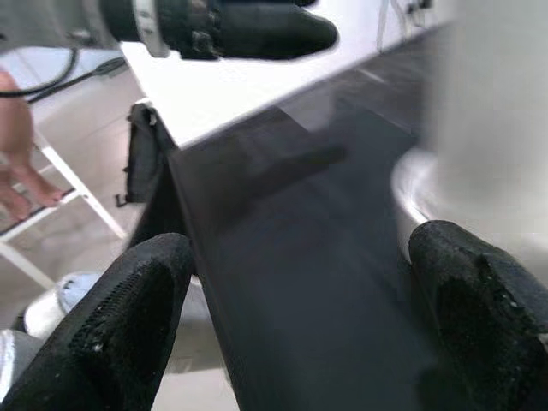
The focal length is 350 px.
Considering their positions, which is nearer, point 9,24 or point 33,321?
point 9,24

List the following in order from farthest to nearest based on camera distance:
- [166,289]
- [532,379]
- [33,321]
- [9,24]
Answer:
1. [33,321]
2. [9,24]
3. [166,289]
4. [532,379]

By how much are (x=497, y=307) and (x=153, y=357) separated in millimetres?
71

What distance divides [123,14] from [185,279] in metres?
0.162

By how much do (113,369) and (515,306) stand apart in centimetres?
7.2

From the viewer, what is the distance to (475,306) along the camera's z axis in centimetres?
7.0

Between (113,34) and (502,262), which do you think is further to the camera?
(113,34)

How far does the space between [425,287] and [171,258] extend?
2.77 inches

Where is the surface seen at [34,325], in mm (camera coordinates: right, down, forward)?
(-240, 122, 342)

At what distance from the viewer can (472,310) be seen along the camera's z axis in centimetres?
7.1

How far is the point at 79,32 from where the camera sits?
0.615ft

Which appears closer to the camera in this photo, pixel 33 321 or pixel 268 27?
pixel 268 27

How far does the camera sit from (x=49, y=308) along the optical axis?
1.137ft

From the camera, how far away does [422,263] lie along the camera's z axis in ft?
0.312

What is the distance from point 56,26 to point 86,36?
0.54 inches

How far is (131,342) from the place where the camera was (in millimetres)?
67

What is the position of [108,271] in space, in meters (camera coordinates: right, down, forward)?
(-0.038, 0.015, 0.077)

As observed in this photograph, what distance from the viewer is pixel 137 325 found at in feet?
0.228

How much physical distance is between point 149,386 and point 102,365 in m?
0.021

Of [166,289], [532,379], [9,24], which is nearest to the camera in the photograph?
[532,379]

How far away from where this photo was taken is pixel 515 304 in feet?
0.200

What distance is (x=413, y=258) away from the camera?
104 mm

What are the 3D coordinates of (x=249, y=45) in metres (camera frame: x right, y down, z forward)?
(-0.016, -0.090, 0.200)
